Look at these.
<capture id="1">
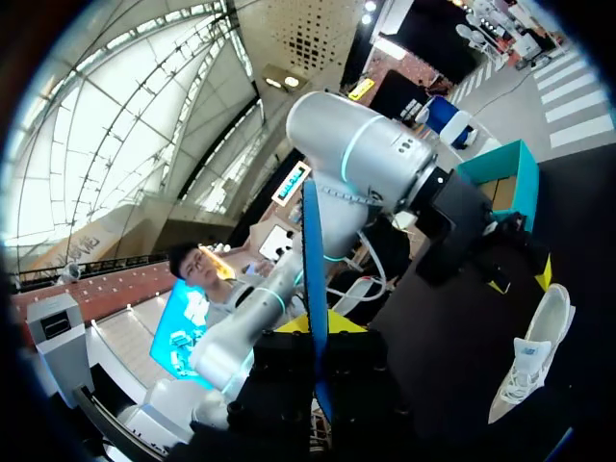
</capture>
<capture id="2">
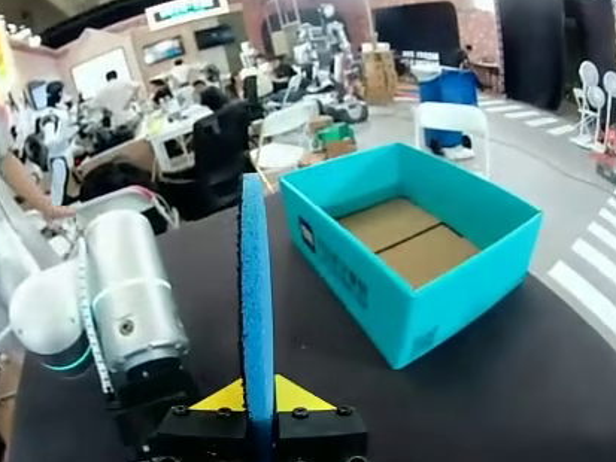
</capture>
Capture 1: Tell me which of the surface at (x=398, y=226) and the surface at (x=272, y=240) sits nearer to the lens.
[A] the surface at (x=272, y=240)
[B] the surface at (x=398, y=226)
[B]
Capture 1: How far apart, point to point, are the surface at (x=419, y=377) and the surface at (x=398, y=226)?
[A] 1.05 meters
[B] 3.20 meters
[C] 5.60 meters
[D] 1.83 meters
[D]
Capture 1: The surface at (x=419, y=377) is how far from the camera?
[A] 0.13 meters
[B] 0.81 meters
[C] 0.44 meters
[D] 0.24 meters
[C]
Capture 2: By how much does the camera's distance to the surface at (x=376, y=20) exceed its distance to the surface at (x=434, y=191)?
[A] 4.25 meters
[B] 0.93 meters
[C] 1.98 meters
[A]
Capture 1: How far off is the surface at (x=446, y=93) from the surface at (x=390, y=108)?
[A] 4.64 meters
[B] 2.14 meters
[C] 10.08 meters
[B]
